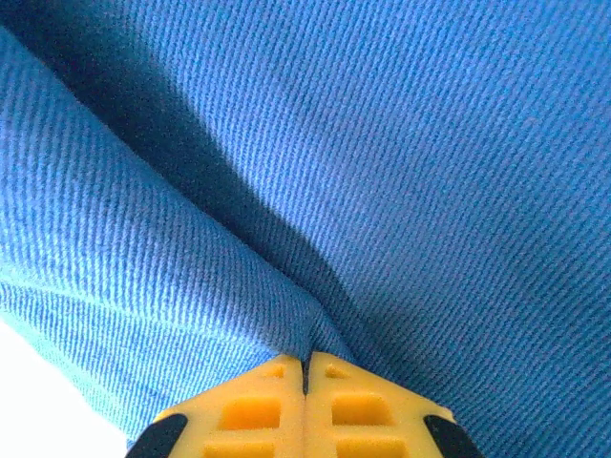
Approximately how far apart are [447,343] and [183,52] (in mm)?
91

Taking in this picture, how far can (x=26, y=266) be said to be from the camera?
0.073 meters

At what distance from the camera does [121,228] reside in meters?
0.074

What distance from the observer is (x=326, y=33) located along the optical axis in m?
0.079

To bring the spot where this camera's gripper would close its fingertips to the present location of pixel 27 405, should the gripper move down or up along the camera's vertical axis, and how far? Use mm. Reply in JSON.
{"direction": "down", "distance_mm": 52}

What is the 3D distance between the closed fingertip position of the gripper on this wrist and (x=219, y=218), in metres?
0.046

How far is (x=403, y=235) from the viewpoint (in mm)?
85

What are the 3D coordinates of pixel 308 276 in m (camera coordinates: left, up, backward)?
(-0.001, -0.011, -0.094)

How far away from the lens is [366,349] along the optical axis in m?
0.095

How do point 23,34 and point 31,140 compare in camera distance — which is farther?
point 23,34

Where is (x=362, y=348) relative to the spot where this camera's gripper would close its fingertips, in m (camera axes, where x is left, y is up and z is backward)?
(-0.014, 0.006, -0.002)

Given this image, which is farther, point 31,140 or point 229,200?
point 229,200

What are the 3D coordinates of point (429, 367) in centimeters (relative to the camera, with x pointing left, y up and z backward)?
(-3.0, -3.2, -9.0)

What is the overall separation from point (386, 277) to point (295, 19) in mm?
60

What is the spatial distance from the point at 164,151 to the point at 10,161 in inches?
1.37

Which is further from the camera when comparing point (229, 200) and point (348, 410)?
point (229, 200)

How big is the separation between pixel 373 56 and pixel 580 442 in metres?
0.097

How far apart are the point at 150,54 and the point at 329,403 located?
0.284 feet

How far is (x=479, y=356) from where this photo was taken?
86 mm

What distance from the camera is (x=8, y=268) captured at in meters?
0.074

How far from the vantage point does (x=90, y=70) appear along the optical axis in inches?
3.71

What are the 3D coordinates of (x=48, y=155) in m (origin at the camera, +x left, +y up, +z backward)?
(0.049, 0.015, -0.070)

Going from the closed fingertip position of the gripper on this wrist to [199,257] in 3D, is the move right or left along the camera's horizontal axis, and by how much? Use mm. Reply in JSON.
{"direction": "left", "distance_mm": 23}

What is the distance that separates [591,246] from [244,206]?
75 millimetres

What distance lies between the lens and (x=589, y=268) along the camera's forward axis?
0.075 meters
